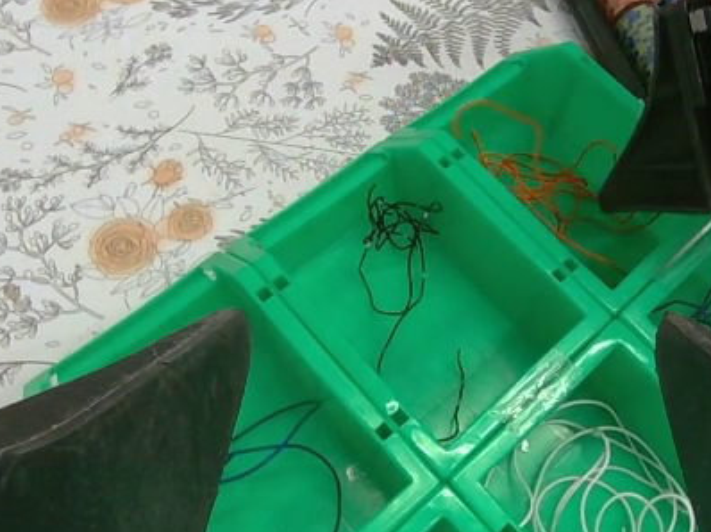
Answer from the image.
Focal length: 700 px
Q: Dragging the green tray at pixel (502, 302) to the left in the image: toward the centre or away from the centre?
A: toward the centre
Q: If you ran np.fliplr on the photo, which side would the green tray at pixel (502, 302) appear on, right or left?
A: left
